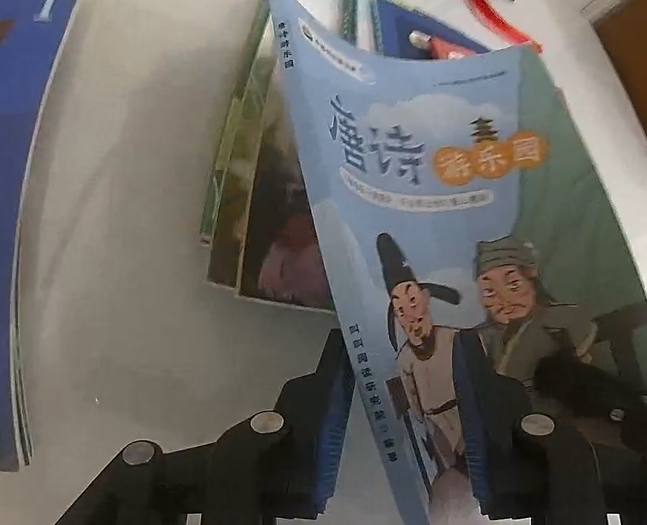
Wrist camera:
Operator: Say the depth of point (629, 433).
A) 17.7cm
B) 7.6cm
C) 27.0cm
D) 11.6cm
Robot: D
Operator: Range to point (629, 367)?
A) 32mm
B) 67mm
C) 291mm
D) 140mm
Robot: D
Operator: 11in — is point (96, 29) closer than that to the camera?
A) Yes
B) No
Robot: A
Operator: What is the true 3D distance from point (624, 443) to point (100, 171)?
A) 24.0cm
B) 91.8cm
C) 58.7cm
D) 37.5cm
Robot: A
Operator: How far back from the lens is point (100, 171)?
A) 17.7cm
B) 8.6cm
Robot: A
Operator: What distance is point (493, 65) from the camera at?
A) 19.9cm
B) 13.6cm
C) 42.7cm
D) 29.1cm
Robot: A
